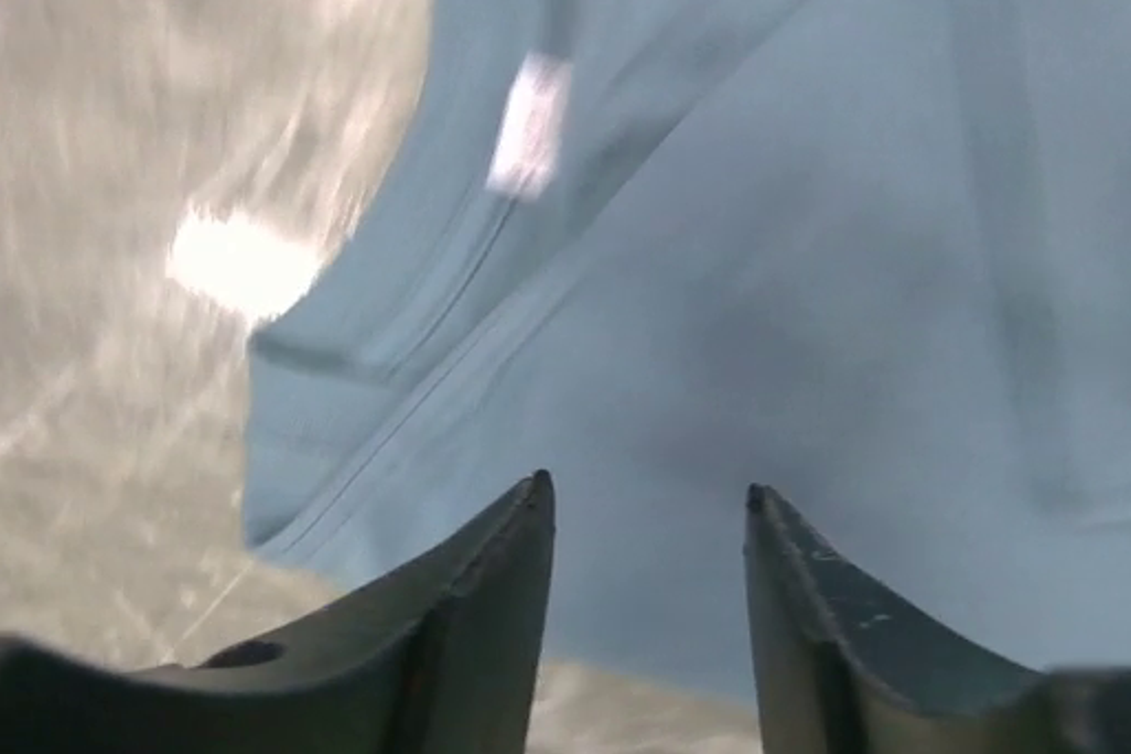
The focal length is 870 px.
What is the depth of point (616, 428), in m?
0.231
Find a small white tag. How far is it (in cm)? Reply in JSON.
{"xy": [525, 151], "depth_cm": 20.6}
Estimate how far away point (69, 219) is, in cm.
19.9
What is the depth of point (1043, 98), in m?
0.216
